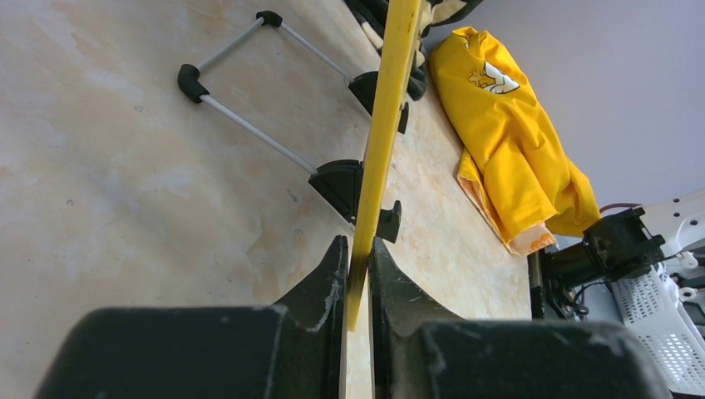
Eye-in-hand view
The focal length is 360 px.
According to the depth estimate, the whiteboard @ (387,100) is 94 millimetres from the camera.
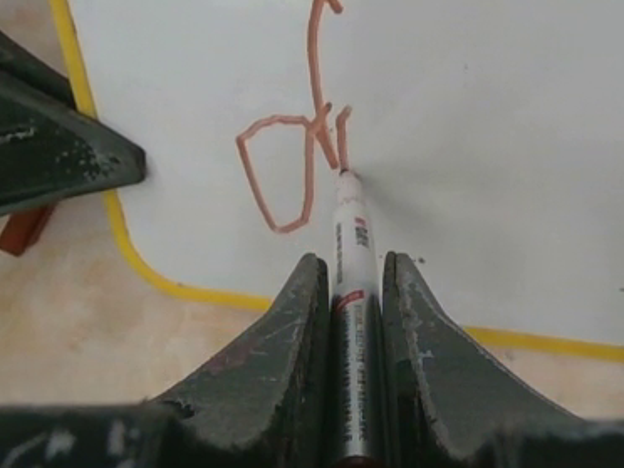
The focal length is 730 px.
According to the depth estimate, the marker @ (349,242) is 164 millimetres from the camera.
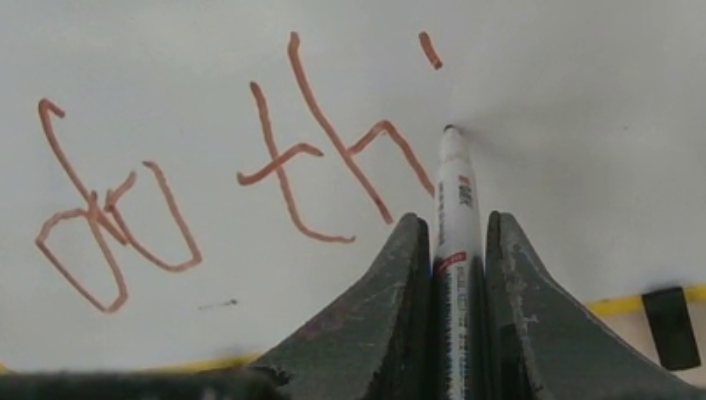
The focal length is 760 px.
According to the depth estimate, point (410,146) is 224 millimetres from the camera.
